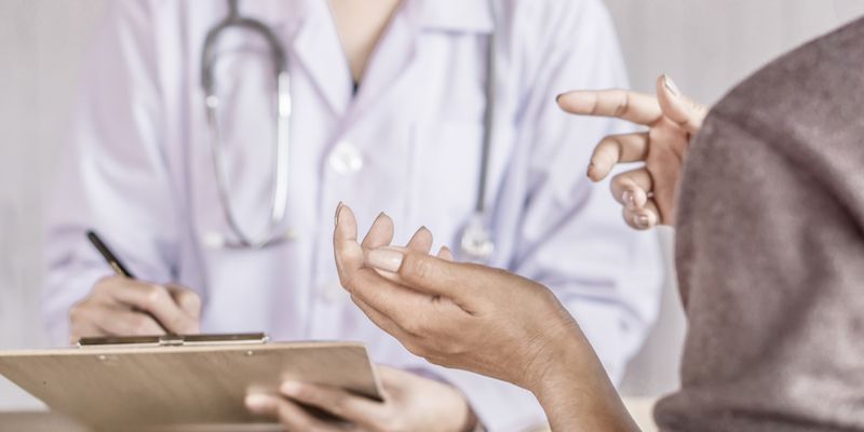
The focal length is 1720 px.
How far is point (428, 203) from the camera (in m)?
1.414
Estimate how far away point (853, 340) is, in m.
0.743
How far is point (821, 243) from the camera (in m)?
0.744
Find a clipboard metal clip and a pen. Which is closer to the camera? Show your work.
Clipboard metal clip: at (175, 339), depth ≈ 104.9 cm
Pen: at (115, 264), depth ≈ 122.6 cm
Comparison: 104.9 < 122.6
Closer to the camera: clipboard metal clip
